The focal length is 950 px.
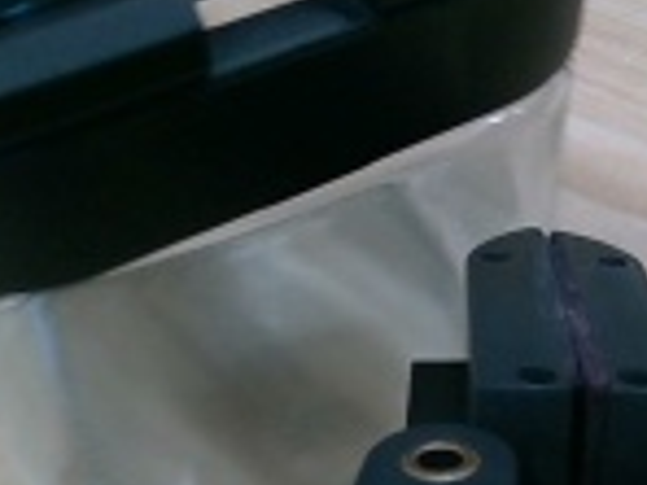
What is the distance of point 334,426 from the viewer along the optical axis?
14.4cm

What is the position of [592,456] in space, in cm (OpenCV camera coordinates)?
(2.3, 1.8, 7.7)

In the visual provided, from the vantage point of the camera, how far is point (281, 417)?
14.6cm

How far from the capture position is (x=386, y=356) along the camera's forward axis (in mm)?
151

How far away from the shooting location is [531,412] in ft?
0.251

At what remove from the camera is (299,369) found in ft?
0.497

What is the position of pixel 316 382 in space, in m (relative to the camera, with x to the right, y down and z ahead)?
(-0.001, 0.022, 0.149)

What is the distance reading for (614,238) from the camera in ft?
0.535

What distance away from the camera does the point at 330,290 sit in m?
0.162

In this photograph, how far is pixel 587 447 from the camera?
7.7 centimetres

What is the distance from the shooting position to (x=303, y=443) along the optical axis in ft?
0.467
